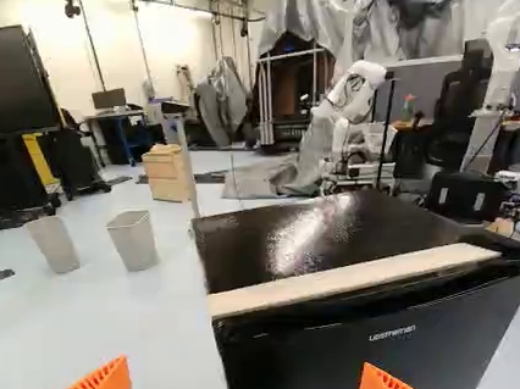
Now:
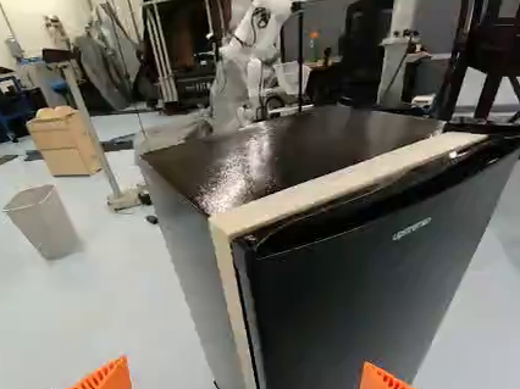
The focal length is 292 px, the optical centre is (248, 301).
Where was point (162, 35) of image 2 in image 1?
[270, 87]
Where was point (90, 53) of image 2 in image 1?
[208, 97]
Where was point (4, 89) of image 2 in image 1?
[133, 122]
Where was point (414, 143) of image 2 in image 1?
[420, 250]
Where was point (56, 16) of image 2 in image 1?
[186, 65]
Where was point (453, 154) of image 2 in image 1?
[450, 270]
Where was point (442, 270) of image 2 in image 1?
[445, 372]
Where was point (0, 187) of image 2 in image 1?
[111, 203]
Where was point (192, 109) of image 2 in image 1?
[284, 152]
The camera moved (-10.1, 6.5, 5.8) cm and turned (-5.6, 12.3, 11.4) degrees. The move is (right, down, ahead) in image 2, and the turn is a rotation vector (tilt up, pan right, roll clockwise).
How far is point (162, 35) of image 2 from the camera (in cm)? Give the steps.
In image 1: (270, 87)
Lens distortion: small
Without the rotation = (270, 87) rotated by (5.6, -12.3, -11.4) degrees = (156, 40)
Disparity in x = 156 - 162 = -6 px, too small to triangulate
Estimated depth: about 415.6 cm
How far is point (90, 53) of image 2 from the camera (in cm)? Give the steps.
In image 1: (208, 97)
Lens distortion: too large to triangulate
Estimated depth: about 570.1 cm
